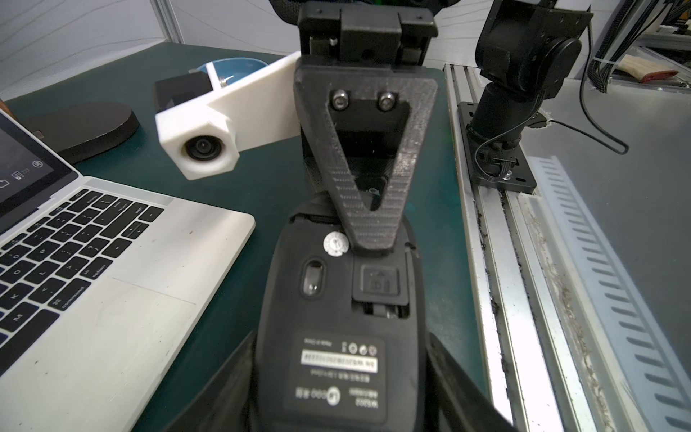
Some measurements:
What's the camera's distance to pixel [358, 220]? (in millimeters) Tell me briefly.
Pixel [358, 220] has a depth from the camera of 86 millimeters.
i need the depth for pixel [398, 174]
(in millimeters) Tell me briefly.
Pixel [398, 174] sits 91 millimeters from the camera.
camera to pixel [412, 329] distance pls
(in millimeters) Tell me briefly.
In camera coordinates, pixel [412, 329] has a depth of 76 millimeters.
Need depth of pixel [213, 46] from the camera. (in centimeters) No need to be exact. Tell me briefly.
From the viewpoint of this photo, pixel [213, 46] is 67 centimeters away.
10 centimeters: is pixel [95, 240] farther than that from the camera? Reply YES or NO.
YES
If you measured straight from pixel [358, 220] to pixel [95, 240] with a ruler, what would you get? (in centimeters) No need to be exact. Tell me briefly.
Measured point to point, pixel [358, 220] and pixel [95, 240] are 25 centimeters apart.
